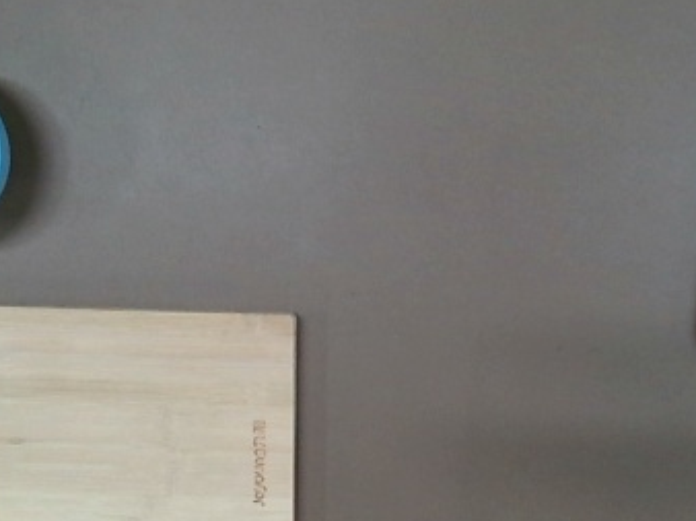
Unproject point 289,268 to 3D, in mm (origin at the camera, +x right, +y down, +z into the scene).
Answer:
(-45, 7, 626)

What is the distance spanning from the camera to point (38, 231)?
63.7 cm

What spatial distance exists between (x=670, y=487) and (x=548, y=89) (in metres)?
0.33

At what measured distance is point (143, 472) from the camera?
62.9 cm

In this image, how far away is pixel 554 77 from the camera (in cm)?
60.9

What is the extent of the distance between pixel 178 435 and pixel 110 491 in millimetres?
73

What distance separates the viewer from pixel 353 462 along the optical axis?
0.63m

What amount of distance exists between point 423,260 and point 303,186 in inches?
4.27

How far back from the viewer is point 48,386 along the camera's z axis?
630mm

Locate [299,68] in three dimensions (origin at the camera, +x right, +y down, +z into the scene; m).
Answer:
(-0.036, -0.144, 0.620)

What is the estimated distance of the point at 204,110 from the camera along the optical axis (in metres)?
0.62

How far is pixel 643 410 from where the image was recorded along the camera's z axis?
2.013 ft

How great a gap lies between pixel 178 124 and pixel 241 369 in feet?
0.64

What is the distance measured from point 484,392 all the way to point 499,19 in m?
0.28

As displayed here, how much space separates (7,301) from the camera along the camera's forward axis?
0.64 metres

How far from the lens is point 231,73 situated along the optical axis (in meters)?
0.62

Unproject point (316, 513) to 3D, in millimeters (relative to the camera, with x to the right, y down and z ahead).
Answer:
(-26, 204, 632)

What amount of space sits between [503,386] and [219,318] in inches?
8.97
